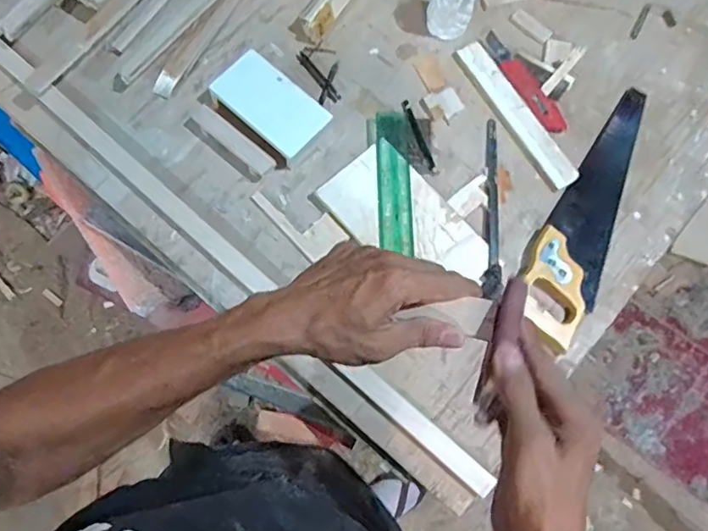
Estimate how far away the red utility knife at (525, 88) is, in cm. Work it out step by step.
Edge pixels: (487, 33), (563, 132)
Real size across the view ≈ 18.3 cm
Size in the image = √((563 − 487)² + (132 − 33)²) = 125 px
Focal length ≈ 550 px
Depth = focal length × real size ÷ size in the image = 550 × 18.3 ÷ 125 = 80.5 cm
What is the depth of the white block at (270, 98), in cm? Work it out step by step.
Edge pixels: (228, 66), (312, 139)
Real size across the view ≈ 15.8 cm
Size in the image = √((312 − 228)² + (139 − 66)²) = 111 px
Depth = focal length × real size ÷ size in the image = 550 × 15.8 ÷ 111 = 78.3 cm
